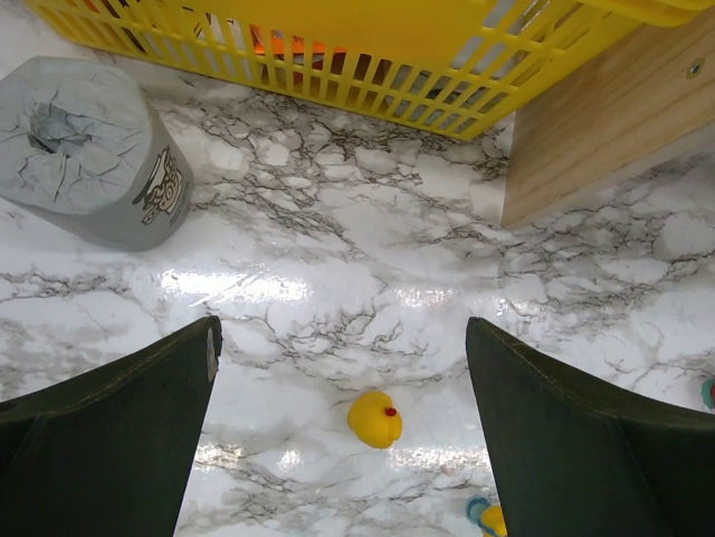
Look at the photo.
camera range gap the point at (629, 366) over the point at (349, 28): 14.5 centimetres
camera range gap the point at (317, 92) over the point at (152, 110): 9.1 centimetres
camera range gap the point at (425, 505) over the point at (296, 54): 5.2 centimetres
depth reading for the point at (430, 335): 39.7 centimetres
3D dist the point at (349, 28) to the point at (317, 92): 10.5 centimetres
the point at (430, 335)–the point at (425, 505) distance: 14.7 centimetres
